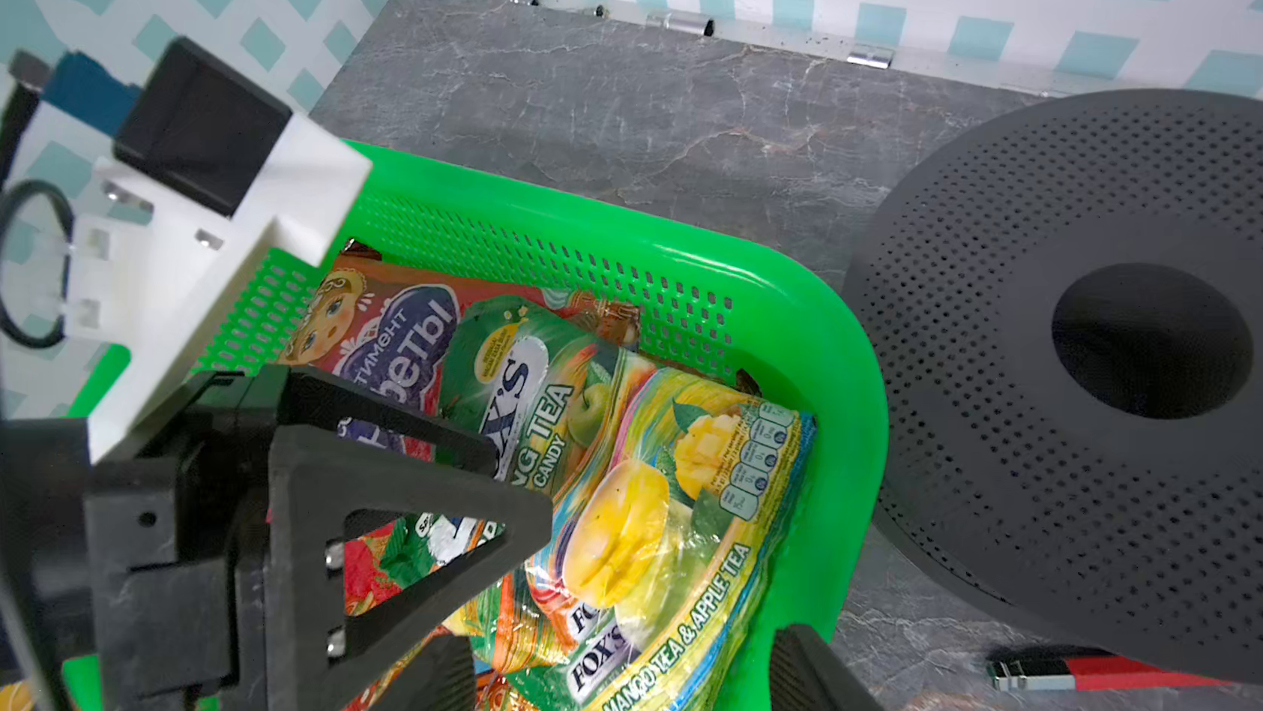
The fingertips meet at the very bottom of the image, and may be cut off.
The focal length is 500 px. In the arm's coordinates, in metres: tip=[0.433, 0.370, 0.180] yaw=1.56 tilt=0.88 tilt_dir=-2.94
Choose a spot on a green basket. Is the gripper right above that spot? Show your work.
Green basket: at (831, 316)
Spot straight below the gripper: (685, 647)
Gap right in the image ≈ 0.059 m
Gap up in the image ≈ 0.101 m
Image right, in the arm's axes = (cos(yaw), sin(yaw)) = (cos(1.56), sin(1.56)) = (0.011, 1.000)
Image up, in the arm's axes = (-sin(yaw), cos(yaw)) = (-1.000, 0.011)
Move = gap right * image right + gap up * image up = 0.059 * (0.011, 1.000) + 0.101 * (-1.000, 0.011) = (-0.100, 0.060) m
Goal = tip + move = (0.433, 0.370) + (-0.100, 0.060) = (0.333, 0.430) m
Length of the move = sqrt((-0.100)^2 + 0.060^2) = 0.117 m
Lined up (within 0.02 m)? 0.117 >= 0.02, so no
